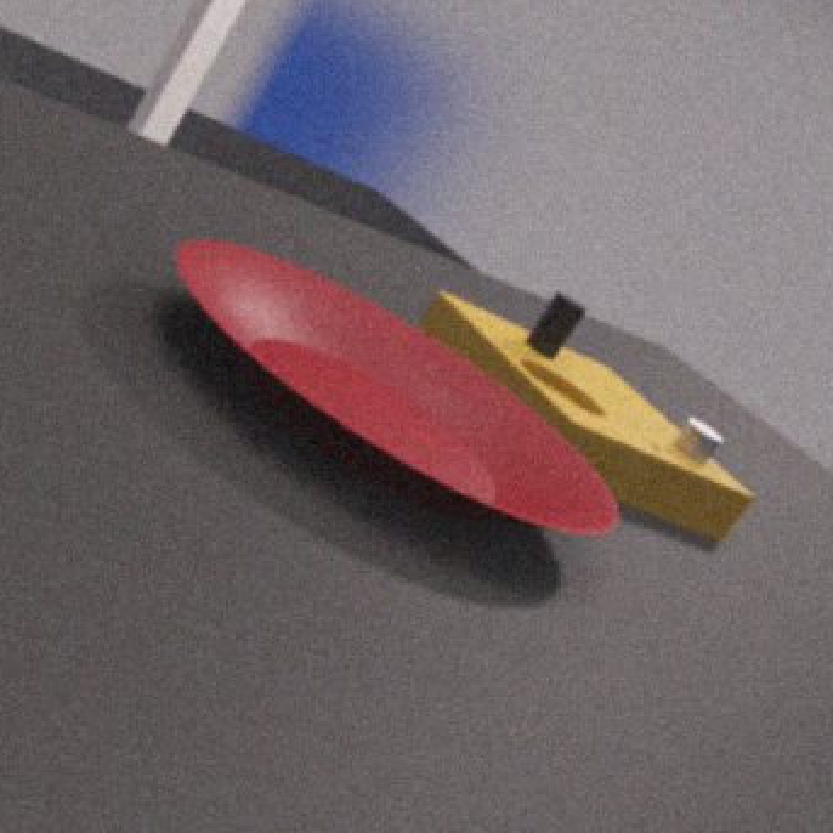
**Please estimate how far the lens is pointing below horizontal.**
14°

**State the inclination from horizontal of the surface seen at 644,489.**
90°

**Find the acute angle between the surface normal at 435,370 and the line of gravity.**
29°

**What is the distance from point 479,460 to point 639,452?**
11.3 centimetres

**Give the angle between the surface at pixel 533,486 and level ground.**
25°

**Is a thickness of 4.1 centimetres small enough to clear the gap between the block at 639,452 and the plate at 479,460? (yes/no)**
no

